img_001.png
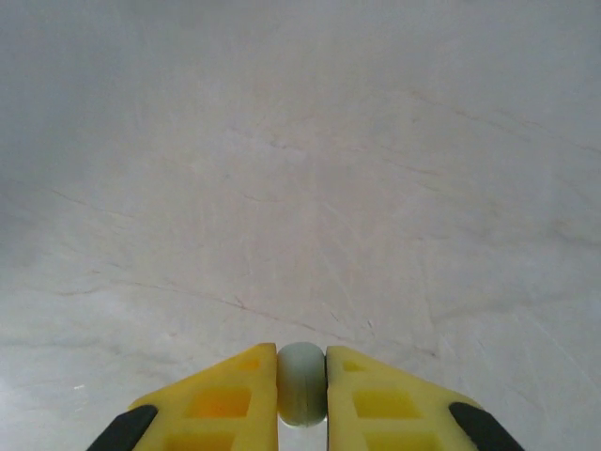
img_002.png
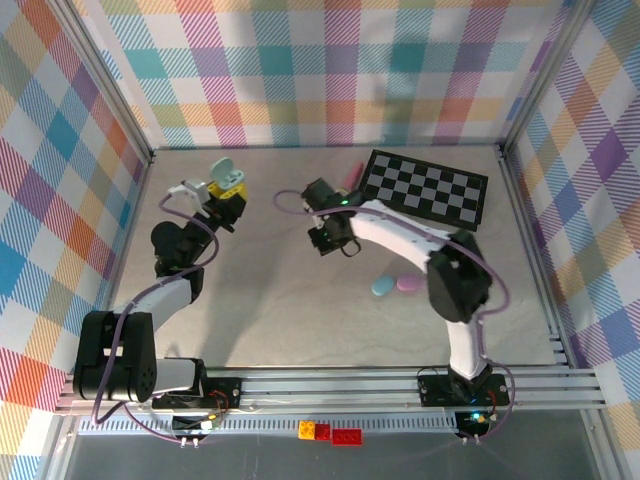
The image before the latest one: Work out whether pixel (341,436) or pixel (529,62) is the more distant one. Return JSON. {"estimate": "pixel (529,62)"}
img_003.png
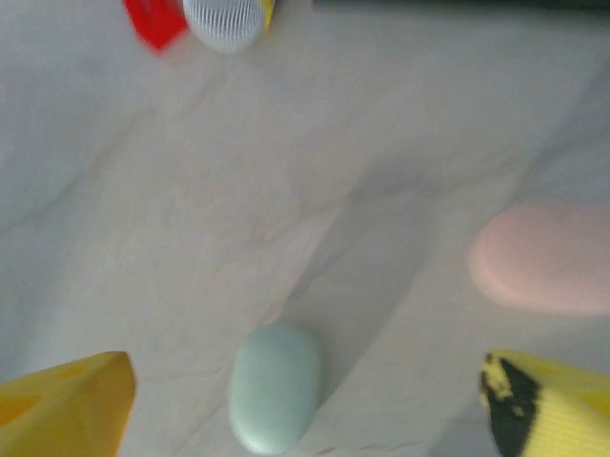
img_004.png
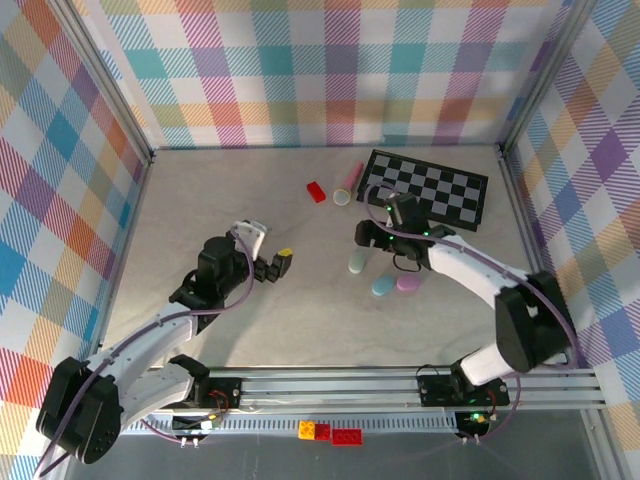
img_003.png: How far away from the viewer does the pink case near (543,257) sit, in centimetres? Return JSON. {"estimate_cm": 14.1}
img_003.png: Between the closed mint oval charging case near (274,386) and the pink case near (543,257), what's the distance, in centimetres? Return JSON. {"estimate_cm": 14.1}
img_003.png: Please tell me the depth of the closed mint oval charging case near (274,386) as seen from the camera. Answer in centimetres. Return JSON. {"estimate_cm": 19.9}
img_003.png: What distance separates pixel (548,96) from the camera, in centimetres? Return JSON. {"estimate_cm": 17.2}
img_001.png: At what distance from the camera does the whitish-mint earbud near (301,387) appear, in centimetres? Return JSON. {"estimate_cm": 7.7}
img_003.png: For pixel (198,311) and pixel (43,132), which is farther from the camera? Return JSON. {"estimate": "pixel (43,132)"}
